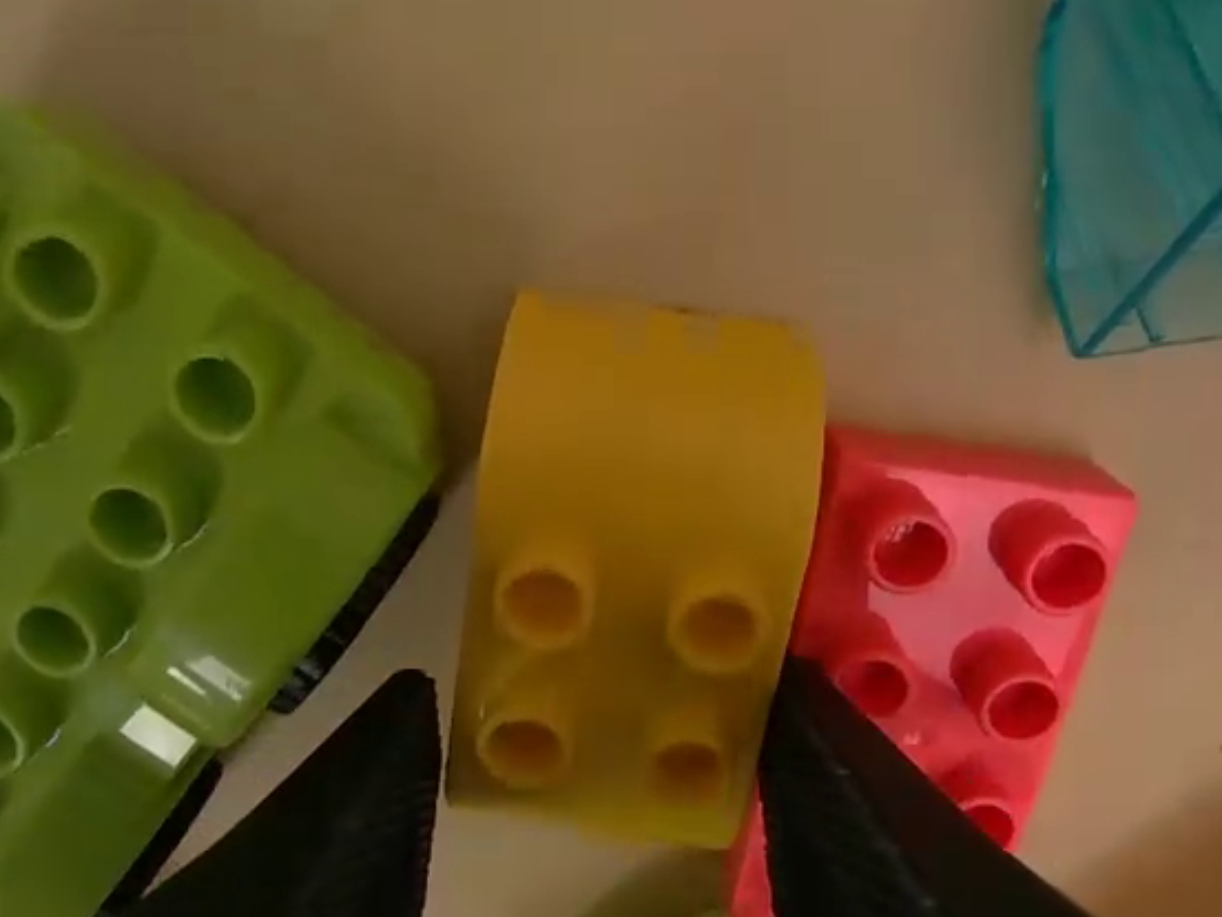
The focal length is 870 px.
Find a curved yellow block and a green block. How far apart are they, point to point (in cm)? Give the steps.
Curved yellow block: pixel (645, 426), depth: about 7.8 cm
Green block: pixel (136, 503), depth: about 8.1 cm
Offset in the image plane: about 4.8 cm
Depth offset = 8.1 - 7.8 = 0.3 cm
Distance = sqrt(offset in the image plane^2 + depth offset^2) = sqrt(4.8^2 + 0.3^2) = 4.8 cm
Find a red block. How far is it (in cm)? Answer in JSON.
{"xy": [988, 623], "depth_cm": 9.4}
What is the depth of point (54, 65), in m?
0.093
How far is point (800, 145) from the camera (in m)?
0.090
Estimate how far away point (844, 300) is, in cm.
9.5
